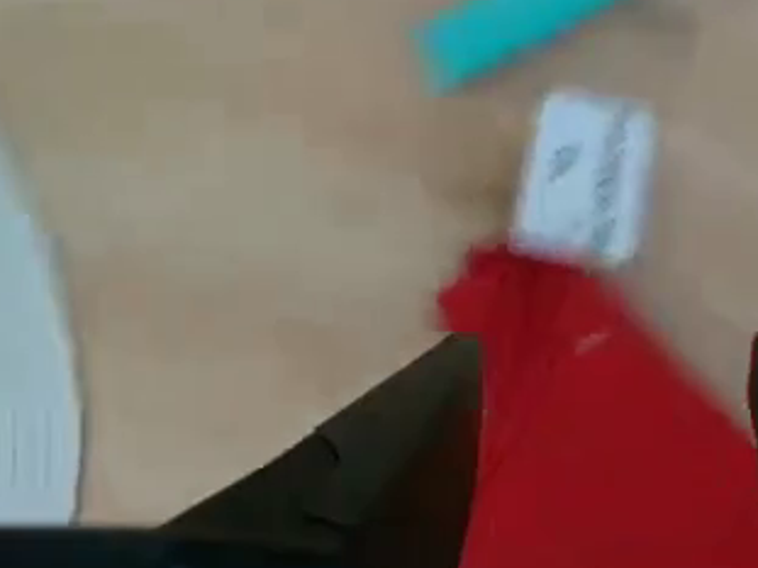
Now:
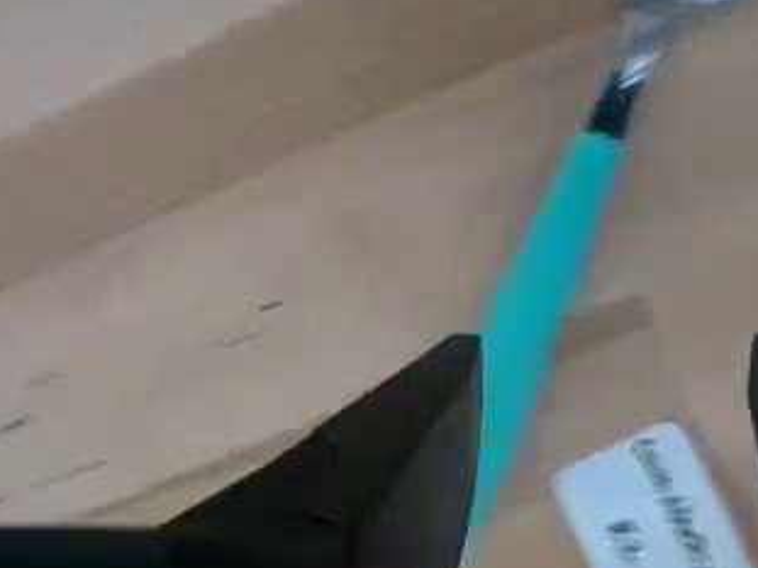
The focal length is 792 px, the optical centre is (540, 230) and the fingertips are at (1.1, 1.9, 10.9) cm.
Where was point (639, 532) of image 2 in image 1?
[577, 158]
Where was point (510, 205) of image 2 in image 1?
out of view
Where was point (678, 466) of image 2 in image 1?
[636, 133]
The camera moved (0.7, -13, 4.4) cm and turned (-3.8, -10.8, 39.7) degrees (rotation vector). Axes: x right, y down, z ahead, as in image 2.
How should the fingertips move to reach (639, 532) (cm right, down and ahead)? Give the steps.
In image 1: (577, 158)
Lens distortion: small
With the camera's turn undone = (577, 158) rotated by (3.8, 10.8, -39.7) degrees = (644, 49)
Shift in y = 49 - 532 = -483 px
Pixels from centre = 49 - 230 = -181 px
Depth = (focal length * move down - pixels from centre * move ahead) / shift = (792 * (-13) - (-181) * 4.4) / (-483) = (-10296 - (-796.4)) / (-483) = -9499.6 / (-483) = 19.7 cm
Right of the camera = (x - centre x) * depth / focal length = (639 - 540) * 19.7 / 792 = 2.5 cm
Down from the camera = (y - centre y) * depth / focal length = (532 - 230) * 19.7 / 792 = 7.5 cm
From the fingertips = (right, down, depth) - fingertips = (2.5, 7.5, 19.7) - (1.1, 1.9, 10.9) = (1.4, 5.6, 8.8) cm
If I closed now, would that point be between the fingertips? no
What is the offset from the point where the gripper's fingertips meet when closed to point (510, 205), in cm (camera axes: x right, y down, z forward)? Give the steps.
In image 1: out of view, so can't triangulate
Depth: about 18.3 cm
Right of the camera = (x - centre x) * depth / focal length = (510 - 540) * 18.3 / 792 = -0.7 cm
Down from the camera = (y - centre y) * depth / focal length = (205 - 230) * 18.3 / 792 = -0.6 cm
From the fingertips = (right, down, depth) - fingertips = (-0.7, -0.6, 18.3) - (1.1, 1.9, 10.9) = (-1.8, -2.5, 7.4) cm
If I closed now, would that point be between the fingertips? no
